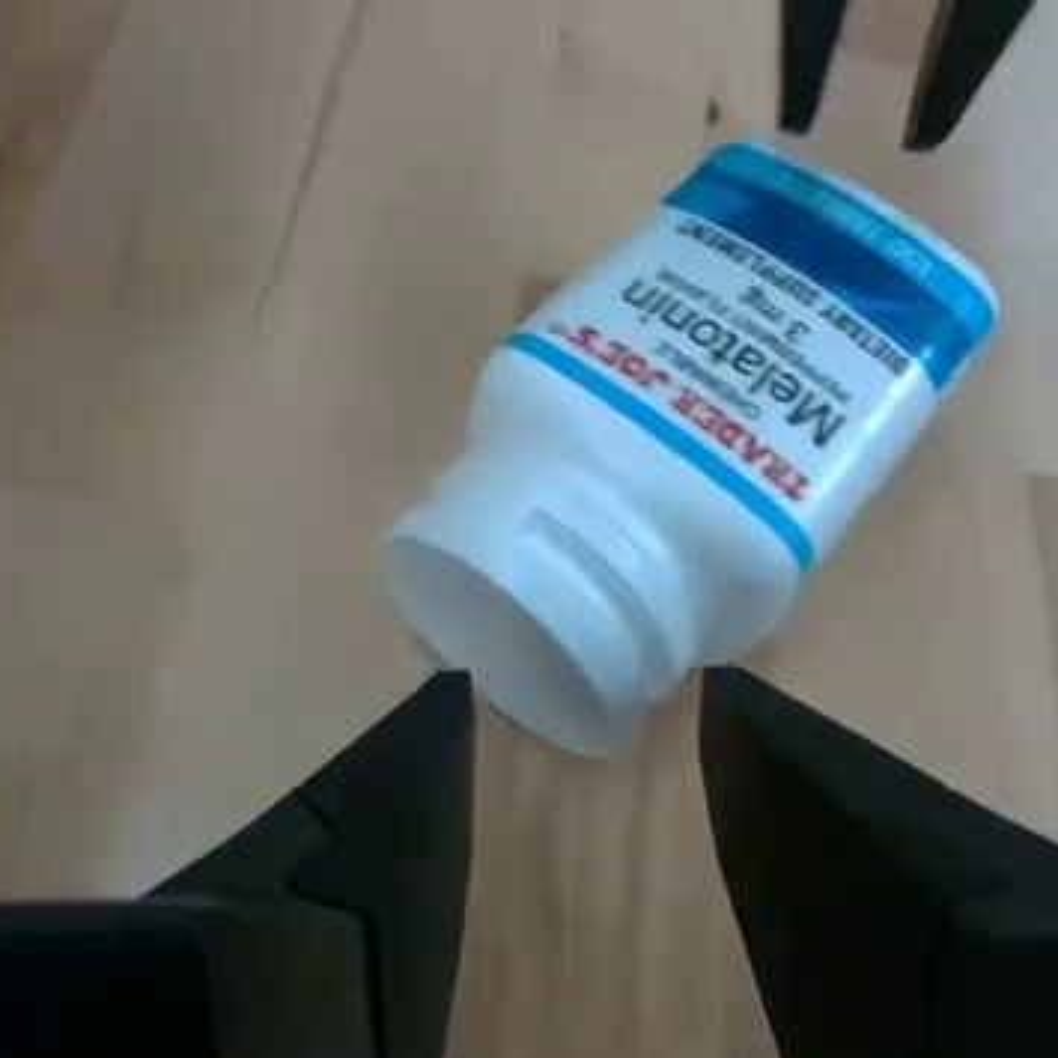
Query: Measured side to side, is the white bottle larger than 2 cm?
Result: Yes.
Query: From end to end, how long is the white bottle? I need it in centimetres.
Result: 8.4
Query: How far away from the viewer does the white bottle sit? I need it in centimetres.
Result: 11.7
